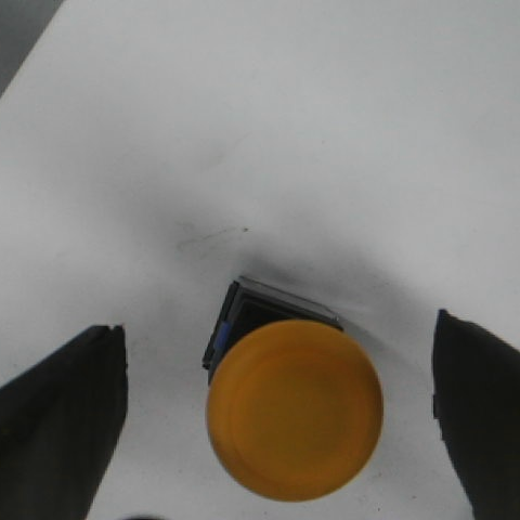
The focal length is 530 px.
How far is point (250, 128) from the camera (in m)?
0.184
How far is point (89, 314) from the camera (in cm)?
18.2
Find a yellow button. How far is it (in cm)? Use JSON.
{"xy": [294, 406], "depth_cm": 11.4}
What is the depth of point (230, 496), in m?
0.189
